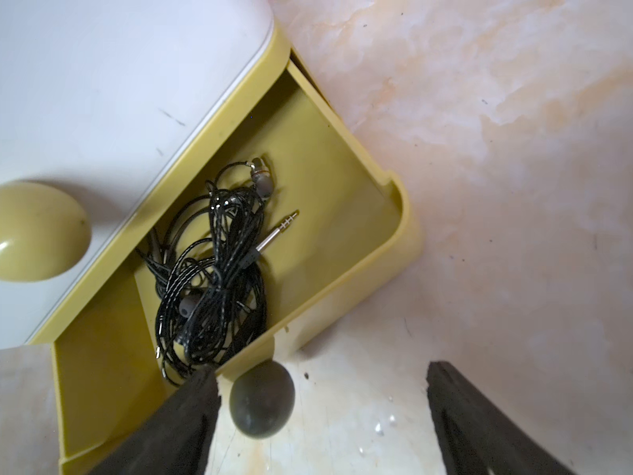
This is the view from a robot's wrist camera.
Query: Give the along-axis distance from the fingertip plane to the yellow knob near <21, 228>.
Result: 0.2 inches.
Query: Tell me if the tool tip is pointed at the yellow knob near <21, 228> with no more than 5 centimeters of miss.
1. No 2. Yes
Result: 1
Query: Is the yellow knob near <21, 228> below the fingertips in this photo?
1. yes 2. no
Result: 2
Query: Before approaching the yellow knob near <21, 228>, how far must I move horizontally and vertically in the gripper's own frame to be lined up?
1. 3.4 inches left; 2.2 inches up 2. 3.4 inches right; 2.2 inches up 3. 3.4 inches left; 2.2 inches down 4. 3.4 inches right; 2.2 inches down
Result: 1
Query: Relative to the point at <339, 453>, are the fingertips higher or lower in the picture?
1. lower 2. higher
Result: 2
